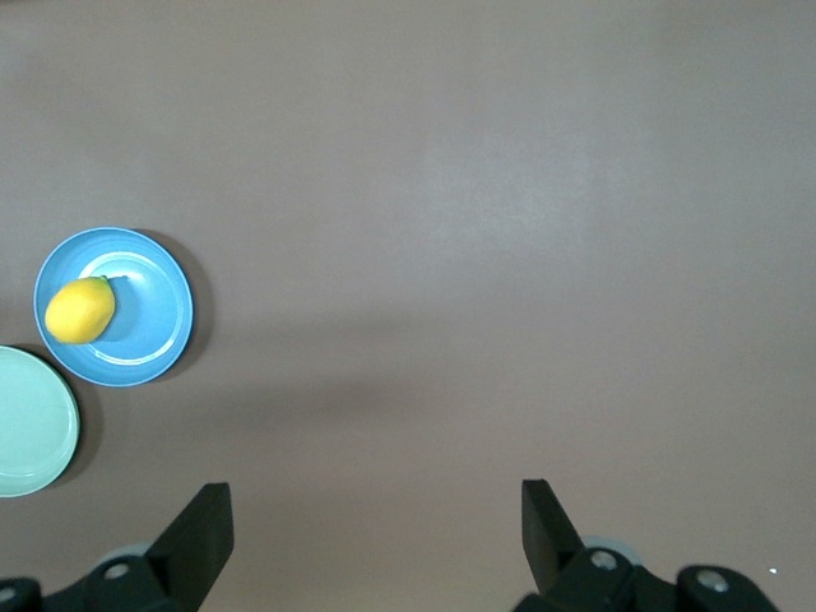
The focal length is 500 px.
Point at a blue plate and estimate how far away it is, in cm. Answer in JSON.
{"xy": [145, 337], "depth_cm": 62.9}
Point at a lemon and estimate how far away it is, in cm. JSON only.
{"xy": [80, 309], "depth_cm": 57.8}
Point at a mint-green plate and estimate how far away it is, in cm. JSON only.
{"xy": [38, 404], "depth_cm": 64.4}
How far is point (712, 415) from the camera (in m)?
0.620
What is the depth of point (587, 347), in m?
0.617
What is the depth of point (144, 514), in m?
0.665
